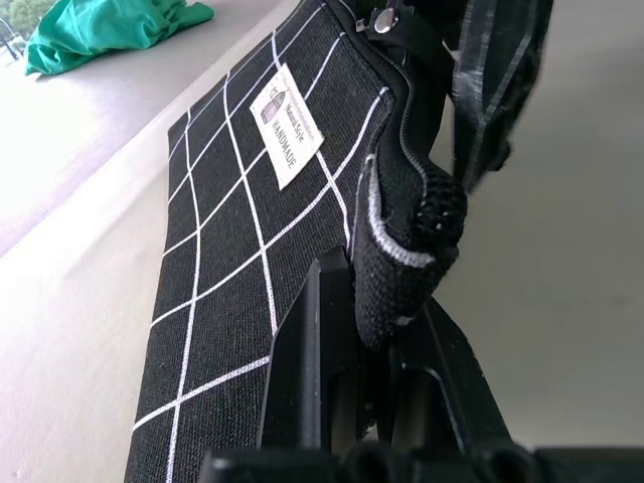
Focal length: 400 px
Check the photo: how much farther is the small white label at (283, 121) than point (455, 213) (m)?
Answer:
0.105 meters
What's the distance from my viewpoint to point (434, 210) (m)?
Answer:
0.057 meters
camera-to-point (193, 86) minus camera-to-point (378, 102) (m)?
Answer:
0.190 meters
Which is closer to where the photo was taken from, point (345, 231) or point (407, 339)?
Answer:
Point (407, 339)
What is the distance between the camera and point (177, 143) (m)?
Answer:
0.223 meters
In three-dimensional space, how far apart are point (177, 143) and the small white label at (283, 121) (m)?
Answer:
0.090 meters
